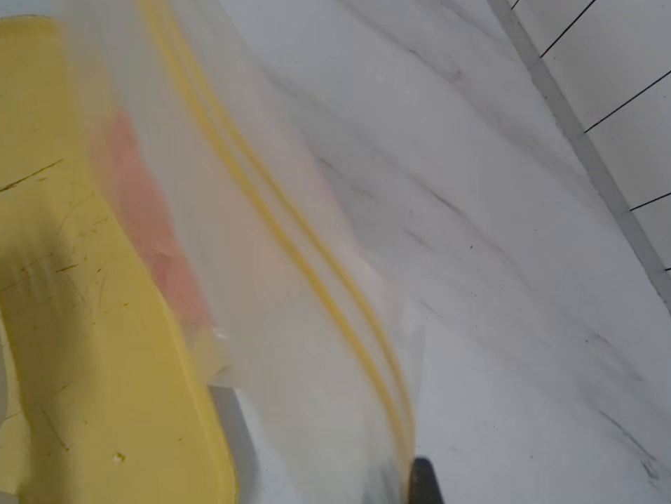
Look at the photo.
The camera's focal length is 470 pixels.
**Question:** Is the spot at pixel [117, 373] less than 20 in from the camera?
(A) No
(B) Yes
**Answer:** (B)

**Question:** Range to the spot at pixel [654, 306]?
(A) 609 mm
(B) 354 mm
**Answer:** (B)

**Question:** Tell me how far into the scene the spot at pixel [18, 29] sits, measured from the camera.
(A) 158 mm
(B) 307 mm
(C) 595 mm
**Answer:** (B)

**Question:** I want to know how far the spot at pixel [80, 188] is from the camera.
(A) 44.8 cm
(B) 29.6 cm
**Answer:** (B)

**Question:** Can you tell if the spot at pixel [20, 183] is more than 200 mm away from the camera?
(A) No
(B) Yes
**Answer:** (B)

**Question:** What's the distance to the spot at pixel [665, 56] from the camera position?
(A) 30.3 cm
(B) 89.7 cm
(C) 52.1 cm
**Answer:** (A)

